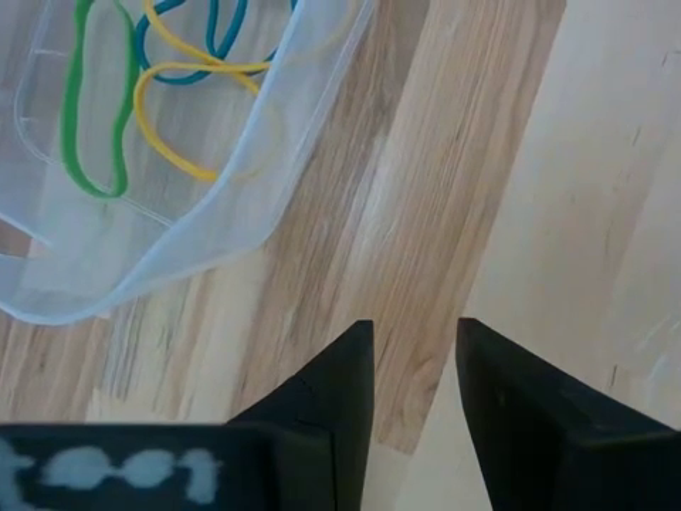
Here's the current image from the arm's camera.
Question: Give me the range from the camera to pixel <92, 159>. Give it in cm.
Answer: It's 18.9 cm away.

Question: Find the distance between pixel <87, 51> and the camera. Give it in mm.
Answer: It's roughly 187 mm from the lens.

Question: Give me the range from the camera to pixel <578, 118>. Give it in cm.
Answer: 14.6 cm from the camera.

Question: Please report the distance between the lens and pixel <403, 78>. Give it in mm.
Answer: Roughly 159 mm.

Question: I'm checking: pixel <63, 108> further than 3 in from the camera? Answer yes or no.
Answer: Yes

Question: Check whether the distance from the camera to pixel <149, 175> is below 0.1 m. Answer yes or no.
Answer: No

